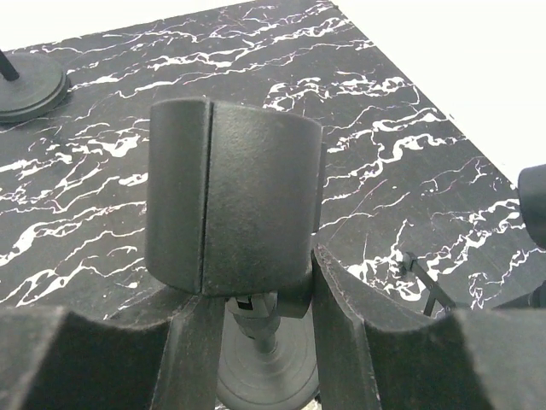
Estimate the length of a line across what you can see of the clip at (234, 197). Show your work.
True size ≈ 3.9 cm
Edges: (231, 295), (237, 104)
Size in the image = √((237 − 231)² + (295 − 104)²) = 191 px
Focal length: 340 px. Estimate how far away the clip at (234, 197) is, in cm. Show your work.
Depth = focal length × true size / size in the image = 340 × 3.9 / 191 = 6.9 cm
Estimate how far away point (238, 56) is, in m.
0.49
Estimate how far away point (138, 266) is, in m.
0.32
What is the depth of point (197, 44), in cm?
50.3
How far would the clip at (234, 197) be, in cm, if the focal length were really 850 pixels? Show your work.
Depth = focal length × true size / size in the image = 850 × 3.9 / 191 = 17.4 cm
